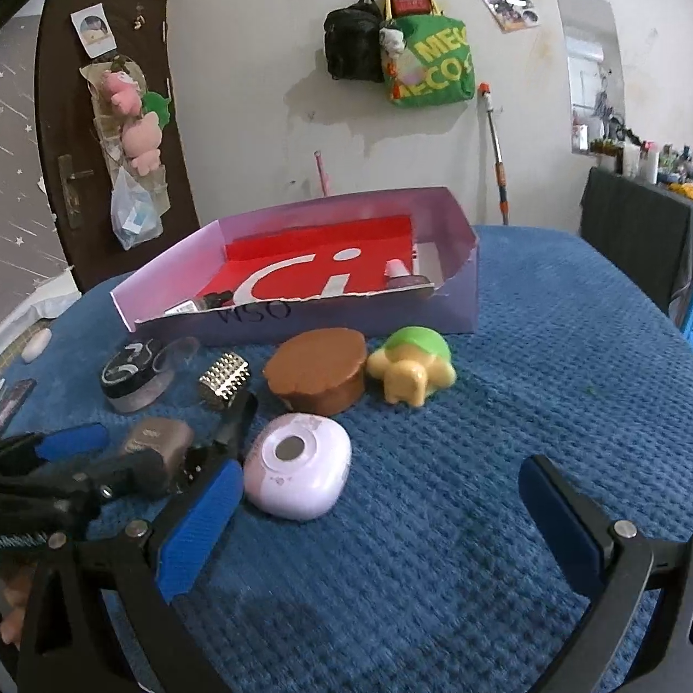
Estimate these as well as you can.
[INFO] the green turtle toy at pixel (x=413, y=365) measured width: 0.042 m
[INFO] range to the pink box at pixel (x=231, y=326): 0.235 m
